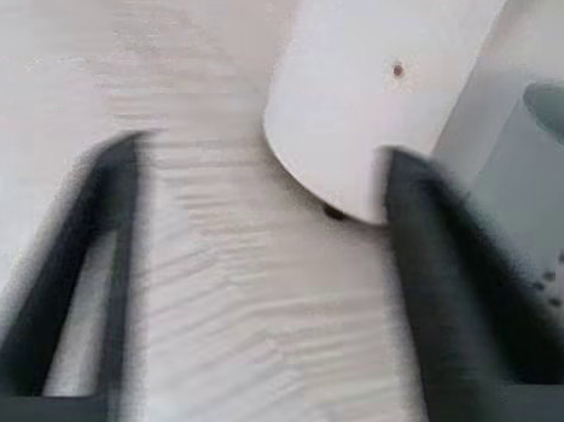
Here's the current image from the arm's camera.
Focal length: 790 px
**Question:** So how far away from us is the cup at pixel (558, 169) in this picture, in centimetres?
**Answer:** about 44.6 cm

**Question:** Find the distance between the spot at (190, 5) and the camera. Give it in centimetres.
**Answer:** about 81.0 cm

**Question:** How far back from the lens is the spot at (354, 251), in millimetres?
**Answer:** about 582 mm

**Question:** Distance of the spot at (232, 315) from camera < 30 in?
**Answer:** yes

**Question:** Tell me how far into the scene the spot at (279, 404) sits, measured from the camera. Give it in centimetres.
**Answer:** about 46.2 cm

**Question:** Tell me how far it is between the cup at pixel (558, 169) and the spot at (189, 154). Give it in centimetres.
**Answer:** about 28.2 cm

